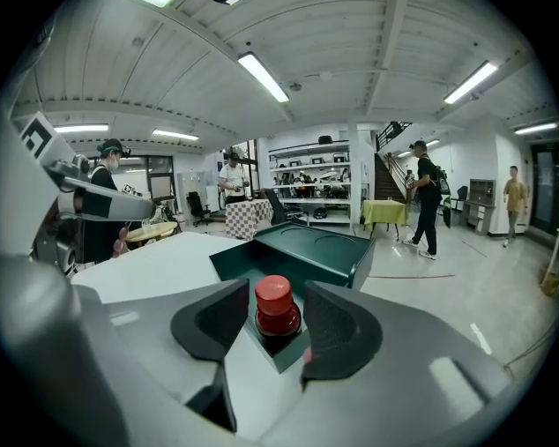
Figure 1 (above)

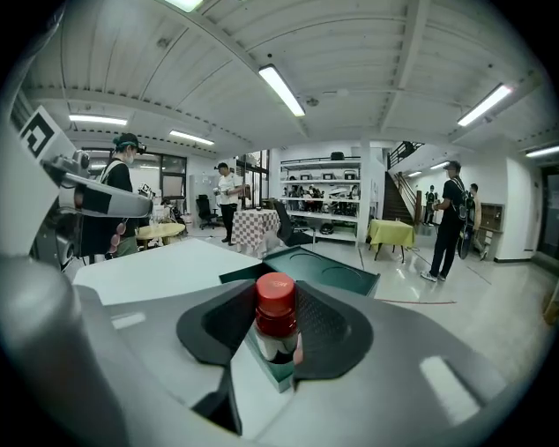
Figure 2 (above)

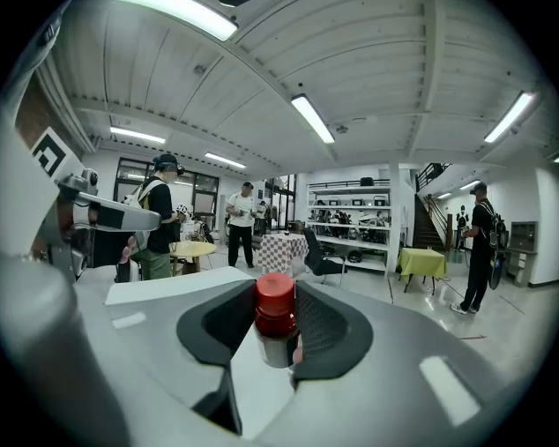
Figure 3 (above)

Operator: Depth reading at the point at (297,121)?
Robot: 2.06 m
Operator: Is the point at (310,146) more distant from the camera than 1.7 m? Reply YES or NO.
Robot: YES
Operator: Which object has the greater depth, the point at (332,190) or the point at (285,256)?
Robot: the point at (332,190)
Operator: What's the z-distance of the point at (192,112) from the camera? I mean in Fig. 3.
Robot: 1.68 m
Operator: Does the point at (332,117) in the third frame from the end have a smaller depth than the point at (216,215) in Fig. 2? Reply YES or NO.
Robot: YES
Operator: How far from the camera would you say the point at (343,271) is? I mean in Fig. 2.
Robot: 0.27 m
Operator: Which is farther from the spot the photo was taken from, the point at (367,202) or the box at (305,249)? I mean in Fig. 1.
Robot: the point at (367,202)
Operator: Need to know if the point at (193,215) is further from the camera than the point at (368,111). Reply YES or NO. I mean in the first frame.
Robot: YES
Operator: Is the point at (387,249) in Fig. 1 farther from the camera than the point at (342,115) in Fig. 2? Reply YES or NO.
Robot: NO
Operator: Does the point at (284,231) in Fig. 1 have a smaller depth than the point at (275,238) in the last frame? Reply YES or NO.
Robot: YES
